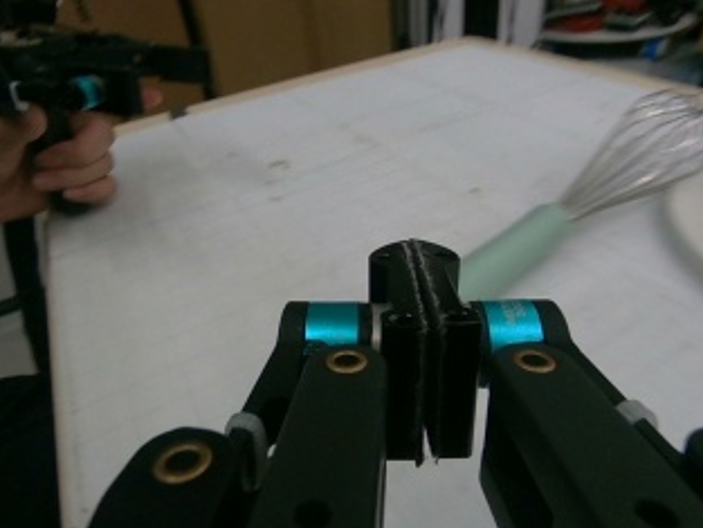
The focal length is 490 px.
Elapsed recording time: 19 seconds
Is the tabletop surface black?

No, it is not.

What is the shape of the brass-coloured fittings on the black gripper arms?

The brass-coloured fittings are round and ring-shaped.

Camera-to-whisk handle located at (x=513, y=250) range (inches)?

9.4 inches

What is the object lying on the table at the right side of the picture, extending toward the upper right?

It is a whisk with a light green handle.

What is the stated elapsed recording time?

19 seconds

